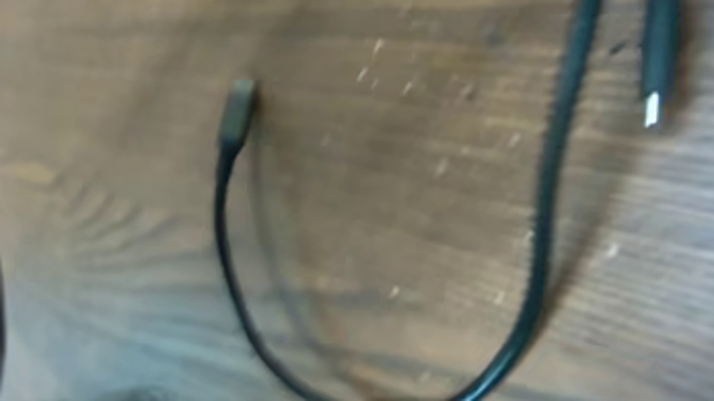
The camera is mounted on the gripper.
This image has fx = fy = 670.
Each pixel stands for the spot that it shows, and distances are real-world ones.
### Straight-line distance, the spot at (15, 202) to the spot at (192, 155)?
22.0 cm

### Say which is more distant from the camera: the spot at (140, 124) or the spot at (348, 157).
The spot at (140, 124)

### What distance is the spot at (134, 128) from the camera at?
32.9 cm

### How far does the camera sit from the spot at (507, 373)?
18.8 cm

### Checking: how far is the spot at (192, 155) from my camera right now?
29.3 cm

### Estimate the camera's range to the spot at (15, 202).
43.9 cm

